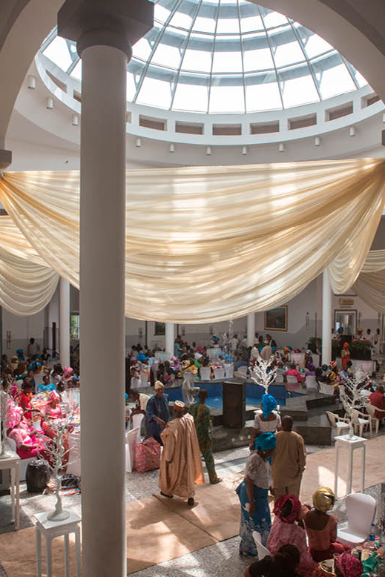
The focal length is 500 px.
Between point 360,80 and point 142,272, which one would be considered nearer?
point 142,272

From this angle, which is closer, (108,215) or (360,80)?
(108,215)

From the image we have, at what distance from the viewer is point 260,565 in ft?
10.8

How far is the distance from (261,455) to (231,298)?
4.98 ft

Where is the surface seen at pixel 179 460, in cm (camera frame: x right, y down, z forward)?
(-15, 207, 587)

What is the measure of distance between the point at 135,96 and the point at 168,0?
285 centimetres

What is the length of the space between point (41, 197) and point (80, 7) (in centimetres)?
194

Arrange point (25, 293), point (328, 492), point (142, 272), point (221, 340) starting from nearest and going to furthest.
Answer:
point (328, 492)
point (142, 272)
point (25, 293)
point (221, 340)

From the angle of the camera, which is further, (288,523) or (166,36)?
(166,36)

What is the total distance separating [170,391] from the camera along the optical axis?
12.8m

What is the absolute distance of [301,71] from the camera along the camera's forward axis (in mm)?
13620

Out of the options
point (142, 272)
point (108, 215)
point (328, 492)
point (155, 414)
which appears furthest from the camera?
point (155, 414)

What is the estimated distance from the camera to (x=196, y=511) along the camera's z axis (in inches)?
222

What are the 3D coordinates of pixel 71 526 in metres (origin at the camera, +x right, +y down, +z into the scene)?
(-0.92, 1.81, 3.69)

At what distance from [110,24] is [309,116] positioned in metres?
12.3

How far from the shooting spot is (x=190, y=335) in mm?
23607

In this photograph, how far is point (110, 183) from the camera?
3189mm

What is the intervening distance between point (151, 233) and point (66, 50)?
29.5 feet

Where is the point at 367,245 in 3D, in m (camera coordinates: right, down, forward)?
(1.87, -0.46, 5.34)

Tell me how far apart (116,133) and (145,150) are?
11.4 m

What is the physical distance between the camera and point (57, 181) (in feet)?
15.2

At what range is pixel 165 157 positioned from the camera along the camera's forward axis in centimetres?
1451

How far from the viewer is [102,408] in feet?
10.3
